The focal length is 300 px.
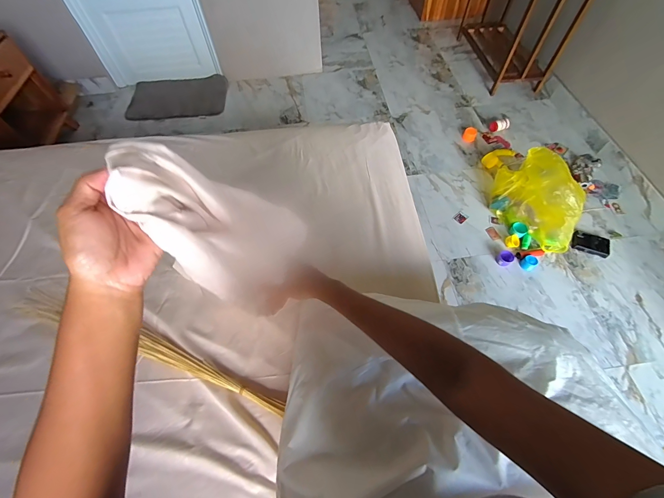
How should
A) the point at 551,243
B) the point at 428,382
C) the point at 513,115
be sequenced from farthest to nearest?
the point at 513,115 > the point at 551,243 > the point at 428,382

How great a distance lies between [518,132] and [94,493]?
1971 millimetres

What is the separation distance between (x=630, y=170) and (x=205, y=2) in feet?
7.170

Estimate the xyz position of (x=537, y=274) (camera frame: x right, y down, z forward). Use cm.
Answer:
(80.4, 9.9, 117.8)

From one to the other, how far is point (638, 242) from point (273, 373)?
1499 mm

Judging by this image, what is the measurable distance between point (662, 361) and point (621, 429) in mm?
893

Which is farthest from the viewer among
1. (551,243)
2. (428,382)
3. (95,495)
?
(551,243)

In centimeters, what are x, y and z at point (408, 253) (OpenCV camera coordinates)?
(18.5, 1.1, 73.2)

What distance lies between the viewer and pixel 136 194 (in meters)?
0.236

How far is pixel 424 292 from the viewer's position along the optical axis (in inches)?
27.18

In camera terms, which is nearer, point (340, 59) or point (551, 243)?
point (551, 243)

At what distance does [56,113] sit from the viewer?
162.3cm

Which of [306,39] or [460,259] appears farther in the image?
[306,39]

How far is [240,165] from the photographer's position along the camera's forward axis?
845mm

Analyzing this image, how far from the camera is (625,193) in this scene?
1.316 m

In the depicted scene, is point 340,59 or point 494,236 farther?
point 340,59

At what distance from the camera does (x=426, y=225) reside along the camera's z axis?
4.310 ft

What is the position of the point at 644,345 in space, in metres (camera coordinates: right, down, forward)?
(1.056, 0.328, 1.018)

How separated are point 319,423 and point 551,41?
199.8cm

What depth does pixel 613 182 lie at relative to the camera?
1.375 metres

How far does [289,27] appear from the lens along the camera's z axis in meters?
1.678

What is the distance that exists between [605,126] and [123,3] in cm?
243.4

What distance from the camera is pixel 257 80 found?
184.6 centimetres
